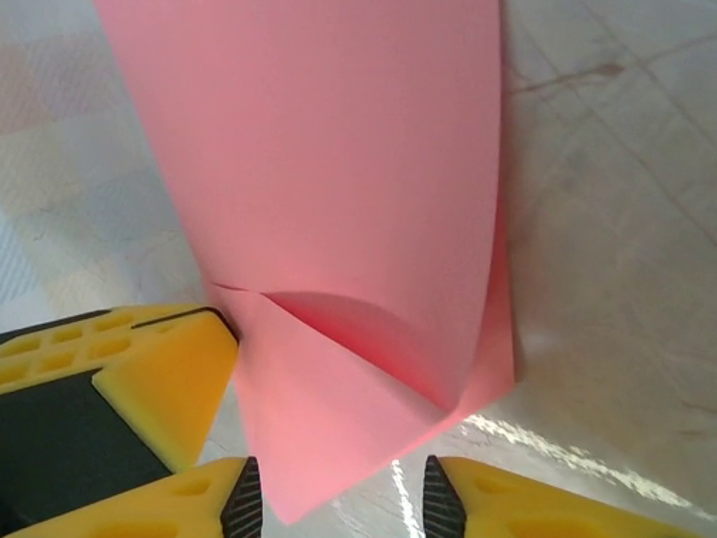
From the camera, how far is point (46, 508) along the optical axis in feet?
0.40

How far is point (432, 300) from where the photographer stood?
0.324ft

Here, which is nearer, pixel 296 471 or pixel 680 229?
pixel 680 229

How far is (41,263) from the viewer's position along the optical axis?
0.29 m

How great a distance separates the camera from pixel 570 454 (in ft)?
0.31

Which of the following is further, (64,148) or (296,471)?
(64,148)

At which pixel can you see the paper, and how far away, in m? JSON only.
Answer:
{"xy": [325, 145], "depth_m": 0.100}

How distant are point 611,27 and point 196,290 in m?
0.13

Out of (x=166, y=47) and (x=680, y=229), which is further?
(x=166, y=47)

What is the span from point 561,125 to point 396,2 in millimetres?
29

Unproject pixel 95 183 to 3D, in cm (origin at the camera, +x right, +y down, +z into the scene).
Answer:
(-9.0, -2.9, 18.6)

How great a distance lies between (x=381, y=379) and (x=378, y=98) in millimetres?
59

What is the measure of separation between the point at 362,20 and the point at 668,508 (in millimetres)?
86

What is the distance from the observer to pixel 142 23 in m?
0.12

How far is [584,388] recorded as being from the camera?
0.279 ft

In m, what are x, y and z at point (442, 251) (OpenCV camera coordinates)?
(0.014, -0.003, 0.093)

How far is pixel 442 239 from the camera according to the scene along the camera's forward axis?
3.59 inches

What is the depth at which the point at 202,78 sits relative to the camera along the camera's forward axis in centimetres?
11.7
